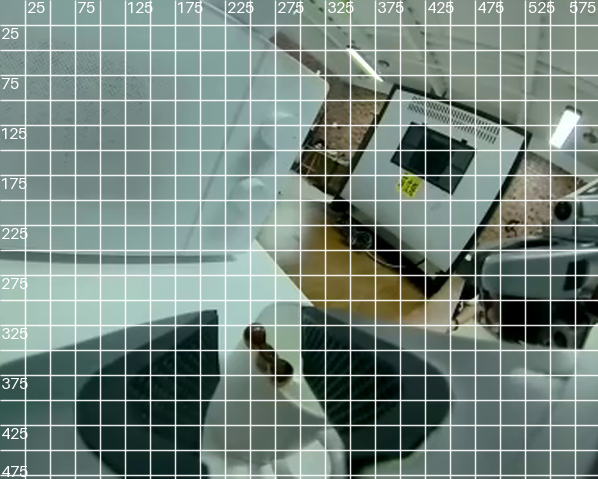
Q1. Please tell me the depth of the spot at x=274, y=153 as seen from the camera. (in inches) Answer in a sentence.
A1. Looking through the camera, the spot at x=274, y=153 is about 9.9in away.

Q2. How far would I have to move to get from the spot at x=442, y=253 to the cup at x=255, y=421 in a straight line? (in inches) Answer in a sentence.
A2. Measured point to point, the spot at x=442, y=253 and the cup at x=255, y=421 are 25.4in apart.

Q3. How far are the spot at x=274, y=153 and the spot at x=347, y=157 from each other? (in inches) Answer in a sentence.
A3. The 3D distance between the spot at x=274, y=153 and the spot at x=347, y=157 comes to 178.7in.

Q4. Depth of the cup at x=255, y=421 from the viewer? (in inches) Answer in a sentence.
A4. The depth of the cup at x=255, y=421 is 4.9in.

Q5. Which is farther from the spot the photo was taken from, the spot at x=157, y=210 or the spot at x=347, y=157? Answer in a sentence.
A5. Between the spot at x=157, y=210 and the spot at x=347, y=157, the more distant from the lens is the spot at x=347, y=157.

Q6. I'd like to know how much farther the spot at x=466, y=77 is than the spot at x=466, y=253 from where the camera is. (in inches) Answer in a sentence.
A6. Compared with the spot at x=466, y=253, the spot at x=466, y=77 is farther from the lens by 97.5in.

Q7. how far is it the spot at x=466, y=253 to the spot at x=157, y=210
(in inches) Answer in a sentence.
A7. The estimated distance from the spot at x=157, y=210 to the spot at x=466, y=253 is 26.9in.

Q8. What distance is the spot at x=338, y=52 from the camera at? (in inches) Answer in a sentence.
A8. From where the picture was taken, the spot at x=338, y=52 is about 148.7in away.

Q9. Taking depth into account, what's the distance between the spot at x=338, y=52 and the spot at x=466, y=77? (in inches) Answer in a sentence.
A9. A straight line from the spot at x=338, y=52 to the spot at x=466, y=77 would be 88.8in long.

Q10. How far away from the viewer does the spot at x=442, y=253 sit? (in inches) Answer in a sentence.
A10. The spot at x=442, y=253 appears at a camera distance of 24.8in.

